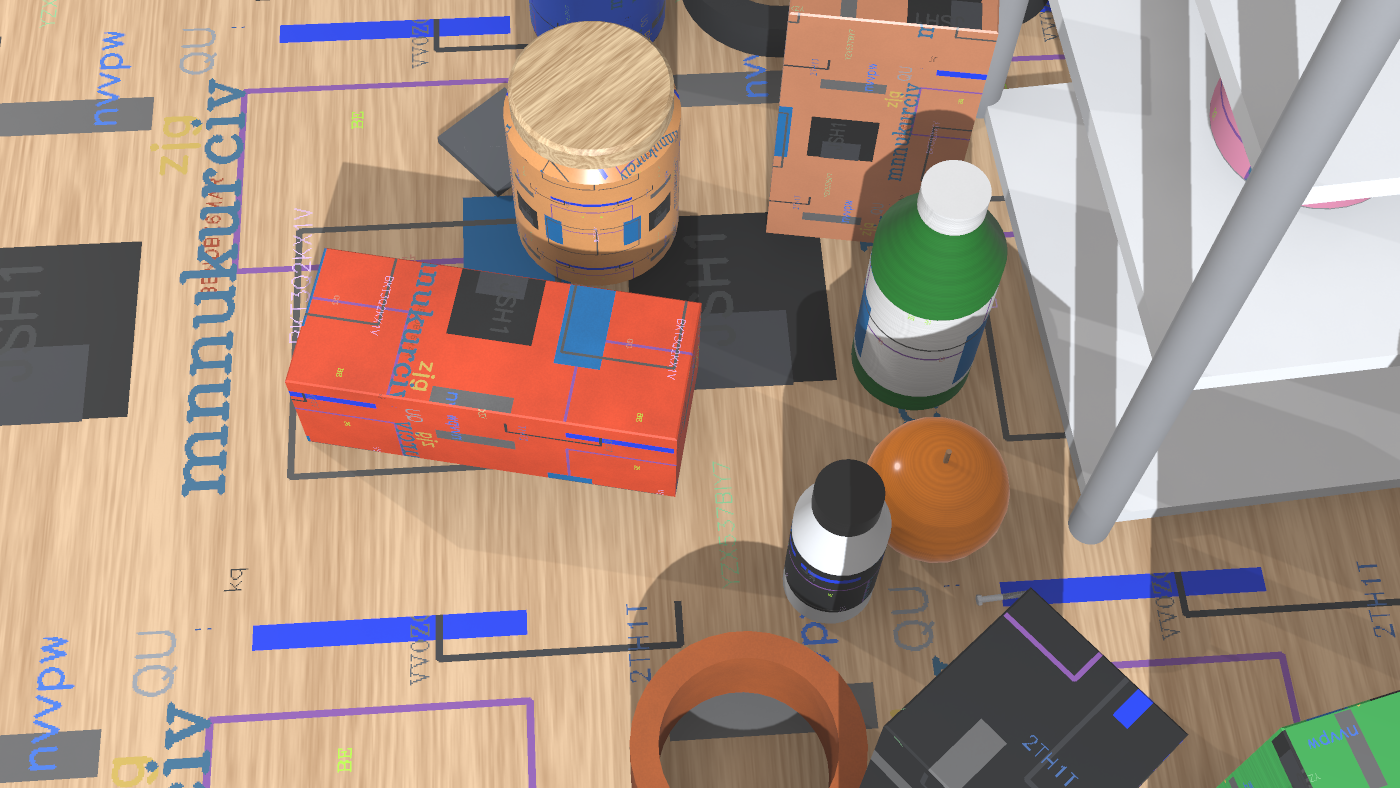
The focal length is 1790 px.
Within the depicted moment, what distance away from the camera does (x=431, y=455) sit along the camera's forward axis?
0.855 meters

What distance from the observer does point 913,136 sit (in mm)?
837

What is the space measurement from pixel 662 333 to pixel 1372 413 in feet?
1.150

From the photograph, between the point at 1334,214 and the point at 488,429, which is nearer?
the point at 1334,214

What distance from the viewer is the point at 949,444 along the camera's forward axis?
80.3cm

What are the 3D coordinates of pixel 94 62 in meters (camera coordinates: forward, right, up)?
(0.963, -0.326, 0.178)

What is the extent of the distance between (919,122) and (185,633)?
41.1cm

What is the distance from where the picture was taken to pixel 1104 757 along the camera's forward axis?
587 millimetres

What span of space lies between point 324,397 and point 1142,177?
376 millimetres

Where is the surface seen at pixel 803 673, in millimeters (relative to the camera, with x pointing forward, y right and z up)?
(766, 44, -120)

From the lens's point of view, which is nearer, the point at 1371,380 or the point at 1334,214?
the point at 1334,214

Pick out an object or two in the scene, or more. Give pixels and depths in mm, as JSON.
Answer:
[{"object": "jar", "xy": [594, 152], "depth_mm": 804}, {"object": "box", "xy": [872, 107], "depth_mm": 820}]

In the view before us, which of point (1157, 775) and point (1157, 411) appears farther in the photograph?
point (1157, 775)

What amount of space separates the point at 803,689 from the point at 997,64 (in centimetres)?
34.6

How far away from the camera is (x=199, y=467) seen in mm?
856

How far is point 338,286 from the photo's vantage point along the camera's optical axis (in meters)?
0.830

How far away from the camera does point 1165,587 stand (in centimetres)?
84.0

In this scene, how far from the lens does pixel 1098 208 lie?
923 mm
